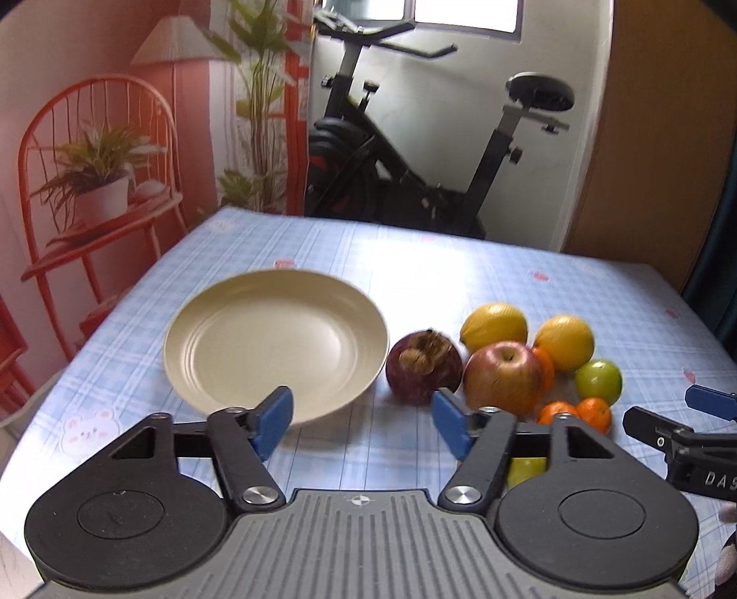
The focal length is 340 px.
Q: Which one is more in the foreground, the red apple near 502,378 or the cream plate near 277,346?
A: The red apple
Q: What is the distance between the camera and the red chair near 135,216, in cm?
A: 65.4 cm
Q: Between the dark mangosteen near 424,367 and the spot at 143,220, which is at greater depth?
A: The spot at 143,220
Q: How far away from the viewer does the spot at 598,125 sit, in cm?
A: 46.9 cm
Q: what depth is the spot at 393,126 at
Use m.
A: 1.252 m
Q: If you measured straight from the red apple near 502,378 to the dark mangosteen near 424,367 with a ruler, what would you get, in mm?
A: 55 mm
